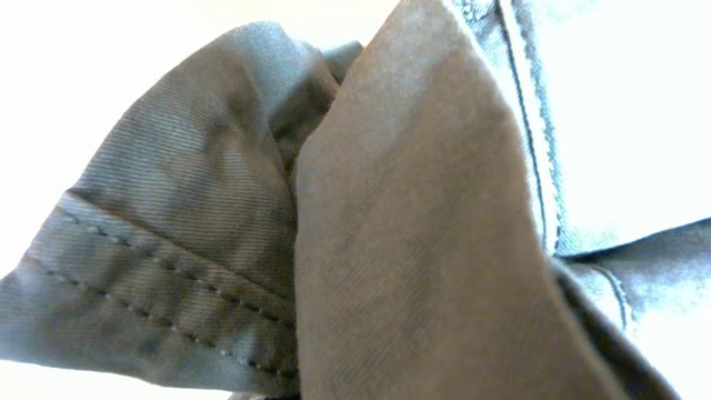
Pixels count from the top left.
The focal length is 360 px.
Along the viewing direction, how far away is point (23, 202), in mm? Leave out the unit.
272

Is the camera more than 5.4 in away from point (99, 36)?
Yes.

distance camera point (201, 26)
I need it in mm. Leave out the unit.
276

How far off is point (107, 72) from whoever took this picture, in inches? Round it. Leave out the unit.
11

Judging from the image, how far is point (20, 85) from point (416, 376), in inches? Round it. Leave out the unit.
14

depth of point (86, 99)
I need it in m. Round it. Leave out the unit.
0.27

